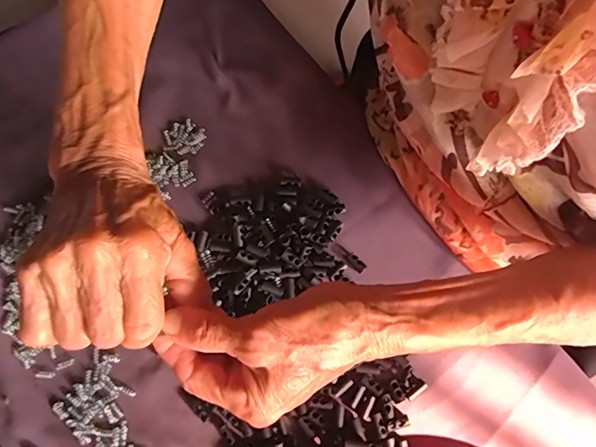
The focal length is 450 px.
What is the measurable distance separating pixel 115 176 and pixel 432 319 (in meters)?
0.188

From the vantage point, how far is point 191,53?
441mm

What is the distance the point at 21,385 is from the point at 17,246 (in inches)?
4.46

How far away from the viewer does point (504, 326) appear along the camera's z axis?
0.798 feet

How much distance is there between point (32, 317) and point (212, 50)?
0.317 metres

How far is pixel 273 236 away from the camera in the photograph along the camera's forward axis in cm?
37.4

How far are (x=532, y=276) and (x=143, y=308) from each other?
217mm

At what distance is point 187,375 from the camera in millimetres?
233

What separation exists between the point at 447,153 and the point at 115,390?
12.08 inches

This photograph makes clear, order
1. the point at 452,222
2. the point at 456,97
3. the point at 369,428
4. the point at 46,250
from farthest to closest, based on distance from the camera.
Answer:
1. the point at 452,222
2. the point at 369,428
3. the point at 456,97
4. the point at 46,250

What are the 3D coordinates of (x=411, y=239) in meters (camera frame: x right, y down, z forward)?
(0.098, 0.014, 0.389)

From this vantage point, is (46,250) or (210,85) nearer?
(46,250)

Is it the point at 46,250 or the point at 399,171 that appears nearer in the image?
the point at 46,250

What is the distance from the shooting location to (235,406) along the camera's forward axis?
225 millimetres

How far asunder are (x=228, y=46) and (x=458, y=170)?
26.0cm

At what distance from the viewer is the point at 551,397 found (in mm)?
350

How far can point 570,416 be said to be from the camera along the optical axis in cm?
34.4

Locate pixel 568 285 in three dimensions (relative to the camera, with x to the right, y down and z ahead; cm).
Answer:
(15.2, 3.5, 25.4)

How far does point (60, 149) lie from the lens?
25.3 centimetres

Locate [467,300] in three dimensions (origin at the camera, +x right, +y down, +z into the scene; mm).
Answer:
(94, 43, 250)

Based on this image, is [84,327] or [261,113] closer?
[84,327]

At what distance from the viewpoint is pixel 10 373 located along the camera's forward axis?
0.346 meters

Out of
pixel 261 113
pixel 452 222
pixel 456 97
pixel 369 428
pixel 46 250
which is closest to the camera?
pixel 46 250
